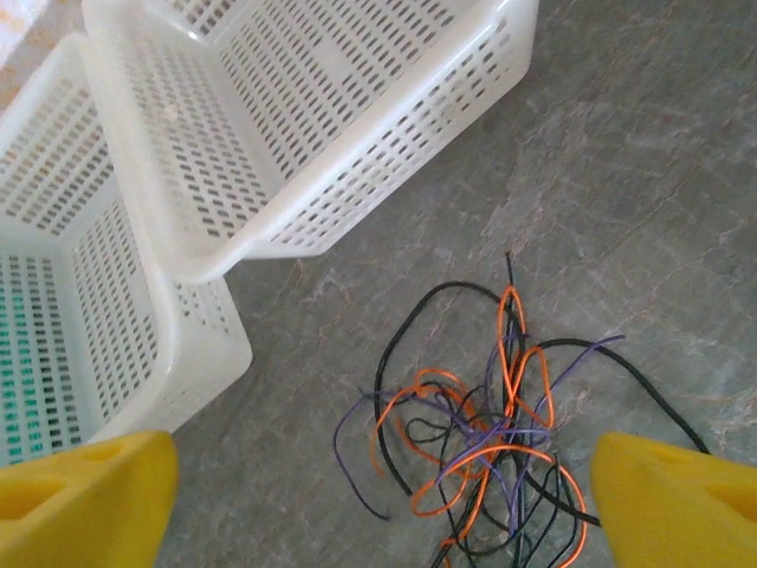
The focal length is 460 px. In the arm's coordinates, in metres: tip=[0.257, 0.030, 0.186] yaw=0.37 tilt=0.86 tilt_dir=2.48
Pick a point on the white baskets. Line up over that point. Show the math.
White baskets: pixel (297, 131)
Where the gripper would land: (558, 421)
Error right in the picture ≈ -0.175 m
Error up in the picture ≈ 0.218 m
Picture right, in the arm's axes = (cos(yaw), sin(yaw)) = (cos(0.37), sin(0.37)) = (0.932, 0.362)
Picture up, in the arm's axes = (-sin(yaw), cos(yaw)) = (-0.362, 0.932)
Move = error right * picture right + error up * picture up = -0.175 * (0.932, 0.362) + 0.218 * (-0.362, 0.932) = (-0.242, 0.140) m
Target = tip + move = (0.257, 0.030) + (-0.242, 0.140) = (0.015, 0.170) m
Length of the move = sqrt((-0.242)^2 + 0.140^2) = 0.280 m
Lined up already (within 0.02 m)? 0.280 >= 0.02, so no
